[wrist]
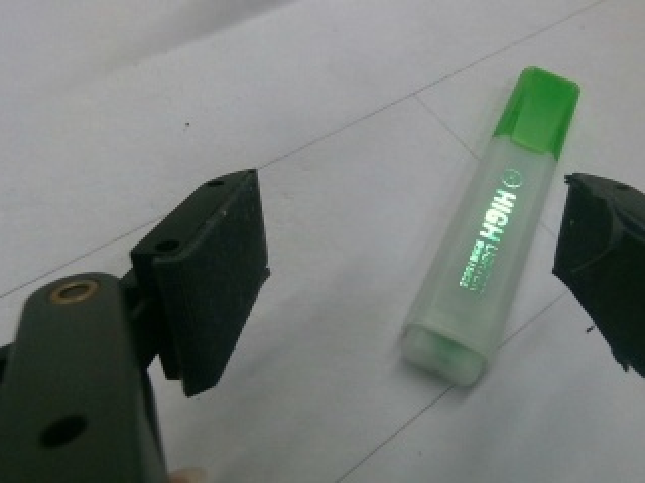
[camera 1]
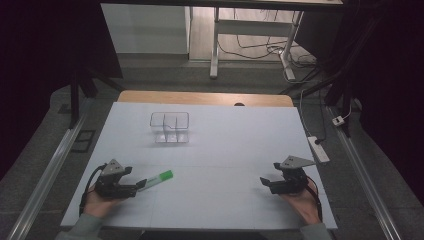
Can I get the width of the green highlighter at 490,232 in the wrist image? around 2.5 centimeters
